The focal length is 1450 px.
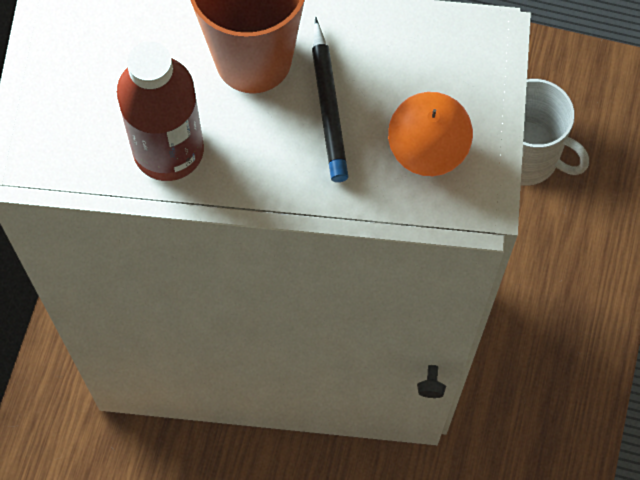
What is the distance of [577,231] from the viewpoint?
1.761 m

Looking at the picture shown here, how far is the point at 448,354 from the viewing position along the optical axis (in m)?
1.336

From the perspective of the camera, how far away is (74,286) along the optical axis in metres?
1.265

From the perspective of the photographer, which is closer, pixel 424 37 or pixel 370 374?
pixel 424 37

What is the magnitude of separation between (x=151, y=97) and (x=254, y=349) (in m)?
0.438

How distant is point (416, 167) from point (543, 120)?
0.752m

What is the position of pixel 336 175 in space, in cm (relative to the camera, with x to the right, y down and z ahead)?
(1.2, -4.9, 109.4)

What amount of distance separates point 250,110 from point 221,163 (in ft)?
0.165

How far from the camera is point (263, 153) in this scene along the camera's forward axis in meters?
1.115

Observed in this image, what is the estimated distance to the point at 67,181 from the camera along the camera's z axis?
1.105m

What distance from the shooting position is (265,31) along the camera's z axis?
3.365ft

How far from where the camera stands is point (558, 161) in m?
1.760

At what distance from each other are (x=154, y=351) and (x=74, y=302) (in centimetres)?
14.3

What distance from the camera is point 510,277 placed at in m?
1.739

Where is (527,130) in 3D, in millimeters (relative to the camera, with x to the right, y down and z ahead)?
(259, -137, 1807)

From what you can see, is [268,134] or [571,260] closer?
[268,134]

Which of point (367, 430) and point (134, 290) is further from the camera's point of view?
point (367, 430)
